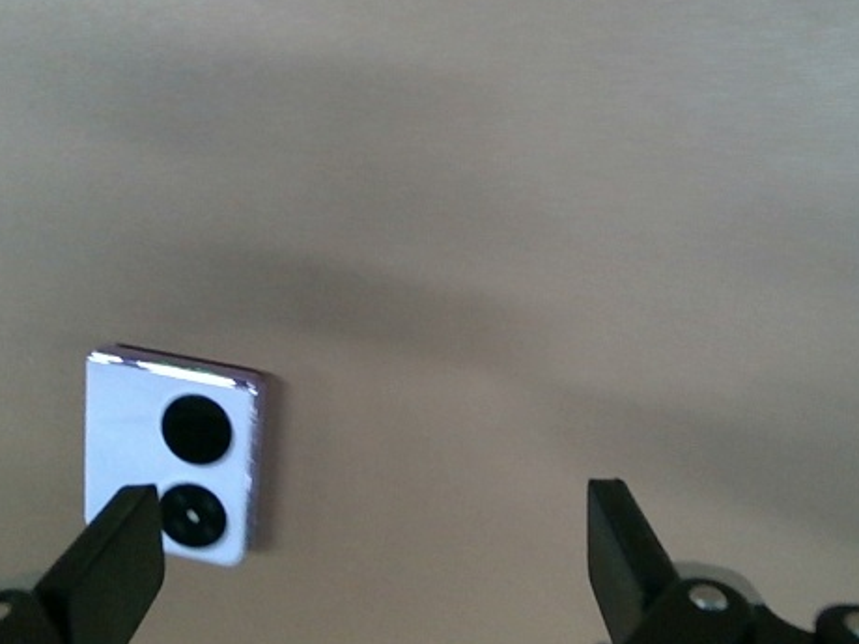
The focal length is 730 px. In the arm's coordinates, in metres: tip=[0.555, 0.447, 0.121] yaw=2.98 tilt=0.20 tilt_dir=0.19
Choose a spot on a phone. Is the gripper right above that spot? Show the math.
Phone: at (176, 454)
Where the gripper would land: (451, 329)
Gap right in the picture: about -0.112 m
Gap up in the picture: about -0.054 m
Picture right, in the arm's axes = (cos(yaw), sin(yaw)) = (cos(2.98), sin(2.98)) = (-0.987, 0.161)
Picture up, in the arm's axes = (-sin(yaw), cos(yaw)) = (-0.161, -0.987)
Move = gap right * picture right + gap up * picture up = -0.112 * (-0.987, 0.161) + (-0.054) * (-0.161, -0.987) = (0.119, 0.035) m
Goal = tip + move = (0.555, 0.447) + (0.119, 0.035) = (0.674, 0.482) m
Distance to move = sqrt(0.119^2 + 0.035^2) = 0.124 m
Lined up (within 0.02 m)? 0.124 >= 0.02, so no
